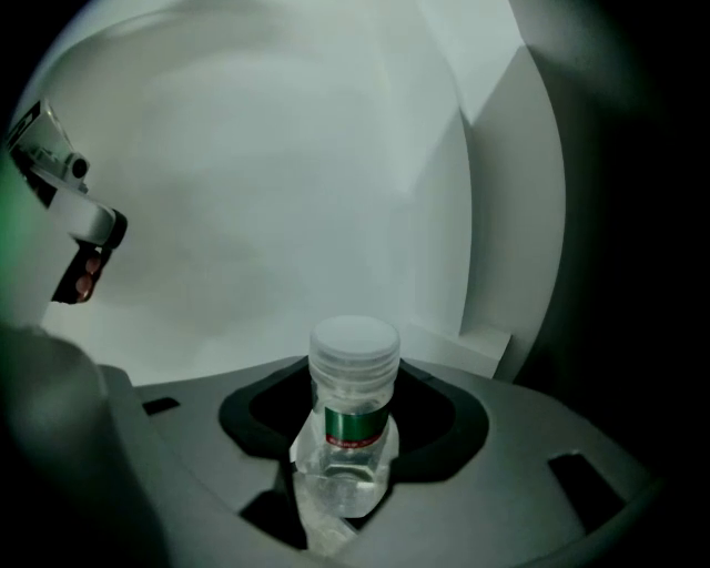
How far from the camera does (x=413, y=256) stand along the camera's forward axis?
38.4 cm

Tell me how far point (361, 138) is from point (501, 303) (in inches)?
18.31

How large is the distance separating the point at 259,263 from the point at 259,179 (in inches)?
4.94

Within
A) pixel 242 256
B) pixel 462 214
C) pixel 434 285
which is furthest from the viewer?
pixel 434 285

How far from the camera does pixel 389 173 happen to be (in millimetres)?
334

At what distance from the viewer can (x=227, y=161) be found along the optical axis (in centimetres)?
17.2

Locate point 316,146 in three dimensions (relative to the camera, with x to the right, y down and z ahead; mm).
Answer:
(-62, -221, 236)

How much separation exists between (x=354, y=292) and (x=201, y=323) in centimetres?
27.7

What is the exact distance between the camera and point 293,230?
252 millimetres

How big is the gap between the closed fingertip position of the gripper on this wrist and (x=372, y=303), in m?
0.275

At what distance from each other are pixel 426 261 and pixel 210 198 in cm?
41.1

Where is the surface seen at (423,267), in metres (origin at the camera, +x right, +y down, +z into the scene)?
(0.161, -0.025, 0.372)

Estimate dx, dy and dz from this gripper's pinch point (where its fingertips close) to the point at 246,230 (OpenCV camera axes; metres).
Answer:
(-0.147, -0.123, 0.107)

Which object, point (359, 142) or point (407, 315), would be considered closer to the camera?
point (359, 142)

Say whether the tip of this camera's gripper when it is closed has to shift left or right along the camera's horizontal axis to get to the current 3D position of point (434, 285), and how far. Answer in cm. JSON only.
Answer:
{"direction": "right", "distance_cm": 19.1}

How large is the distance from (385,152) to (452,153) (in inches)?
5.60

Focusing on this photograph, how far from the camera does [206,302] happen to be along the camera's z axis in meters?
0.199

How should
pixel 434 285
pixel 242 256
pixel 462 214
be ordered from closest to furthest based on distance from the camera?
pixel 242 256, pixel 462 214, pixel 434 285

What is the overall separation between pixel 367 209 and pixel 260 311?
27.0 centimetres

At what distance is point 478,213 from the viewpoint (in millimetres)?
293

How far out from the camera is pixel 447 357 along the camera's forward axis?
0.355m

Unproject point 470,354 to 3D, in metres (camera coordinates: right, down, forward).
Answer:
(0.255, 0.165, 0.303)

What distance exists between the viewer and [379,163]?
31.3 centimetres

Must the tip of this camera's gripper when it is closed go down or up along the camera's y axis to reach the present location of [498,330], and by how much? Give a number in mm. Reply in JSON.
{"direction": "down", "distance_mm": 70}

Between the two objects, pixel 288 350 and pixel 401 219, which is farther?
pixel 401 219

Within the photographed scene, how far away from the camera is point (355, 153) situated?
277 mm

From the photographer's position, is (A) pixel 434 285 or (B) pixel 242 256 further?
(A) pixel 434 285
